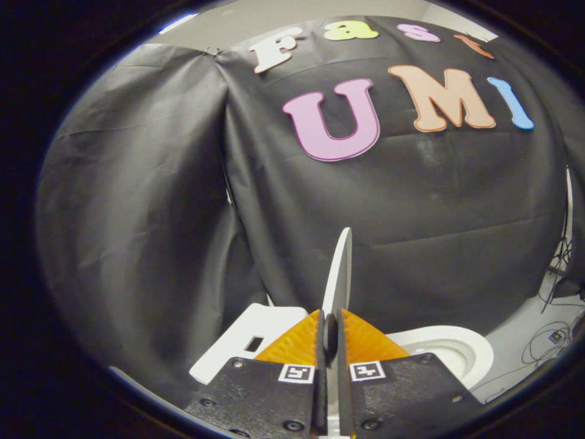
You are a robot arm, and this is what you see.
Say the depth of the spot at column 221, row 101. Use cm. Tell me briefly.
I'd estimate 62.0 centimeters.
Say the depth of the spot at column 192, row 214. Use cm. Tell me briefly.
I'd estimate 47.5 centimeters.
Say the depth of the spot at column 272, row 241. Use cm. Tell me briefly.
I'd estimate 62.4 centimeters.
